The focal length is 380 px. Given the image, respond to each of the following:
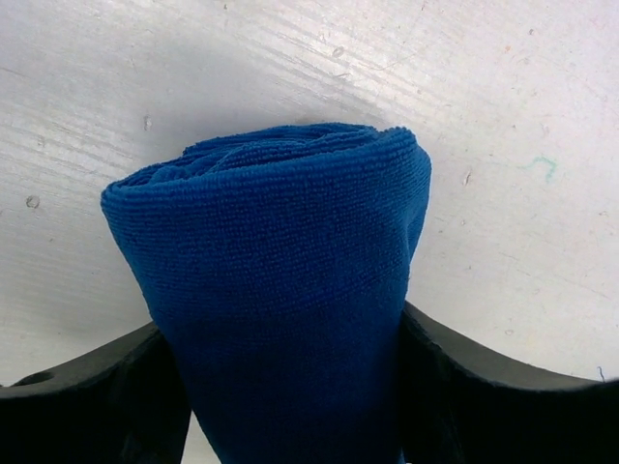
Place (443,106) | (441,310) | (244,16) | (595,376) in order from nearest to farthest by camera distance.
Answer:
(244,16) < (443,106) < (441,310) < (595,376)

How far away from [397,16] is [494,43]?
0.039 metres

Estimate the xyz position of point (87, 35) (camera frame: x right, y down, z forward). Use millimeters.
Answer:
(-68, -59, 111)

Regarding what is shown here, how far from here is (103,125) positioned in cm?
12.0

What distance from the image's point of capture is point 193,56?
4.65 inches

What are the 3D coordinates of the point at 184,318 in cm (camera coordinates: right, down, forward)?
(-3.1, 2.0, 9.0)

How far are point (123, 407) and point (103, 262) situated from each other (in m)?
0.075

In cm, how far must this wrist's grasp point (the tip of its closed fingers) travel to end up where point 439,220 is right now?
6.8

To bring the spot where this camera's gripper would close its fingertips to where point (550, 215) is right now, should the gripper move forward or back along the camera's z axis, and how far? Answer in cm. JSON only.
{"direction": "forward", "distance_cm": 2.1}

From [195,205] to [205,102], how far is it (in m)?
0.062

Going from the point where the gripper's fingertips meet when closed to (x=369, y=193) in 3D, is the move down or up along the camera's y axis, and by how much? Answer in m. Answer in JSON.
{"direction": "up", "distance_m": 0.034}

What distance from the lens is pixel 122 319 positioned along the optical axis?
0.145 m

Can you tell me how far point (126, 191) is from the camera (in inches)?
3.17

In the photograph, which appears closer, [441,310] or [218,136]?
[218,136]

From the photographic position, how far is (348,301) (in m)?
0.091

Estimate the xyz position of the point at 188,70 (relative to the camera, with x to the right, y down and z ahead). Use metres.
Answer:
(-0.041, -0.053, 0.119)

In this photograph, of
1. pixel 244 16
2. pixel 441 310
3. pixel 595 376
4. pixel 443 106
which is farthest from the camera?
pixel 595 376

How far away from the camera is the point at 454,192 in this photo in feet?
0.508

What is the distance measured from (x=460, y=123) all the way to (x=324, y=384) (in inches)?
4.28

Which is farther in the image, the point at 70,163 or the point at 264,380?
the point at 70,163

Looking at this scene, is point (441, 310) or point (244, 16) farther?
point (441, 310)

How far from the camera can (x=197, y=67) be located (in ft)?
0.391

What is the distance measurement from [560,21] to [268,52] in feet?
0.358

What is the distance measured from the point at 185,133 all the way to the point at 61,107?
0.037 meters

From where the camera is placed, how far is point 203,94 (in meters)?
0.123

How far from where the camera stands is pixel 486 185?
6.17 inches

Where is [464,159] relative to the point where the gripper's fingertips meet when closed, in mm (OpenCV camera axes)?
(68, -55, 2)
